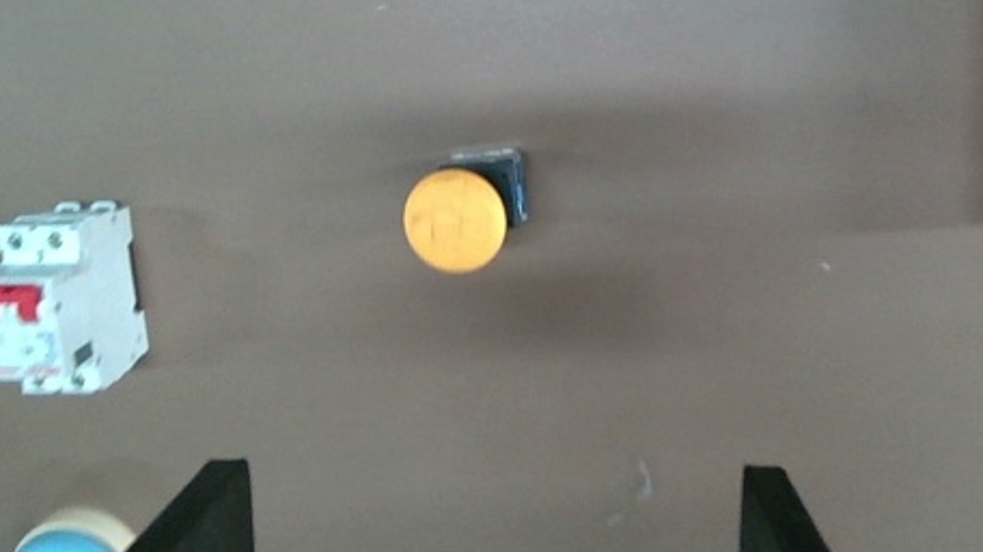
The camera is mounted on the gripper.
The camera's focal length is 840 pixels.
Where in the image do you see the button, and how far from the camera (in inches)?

(x=455, y=216), 12 inches

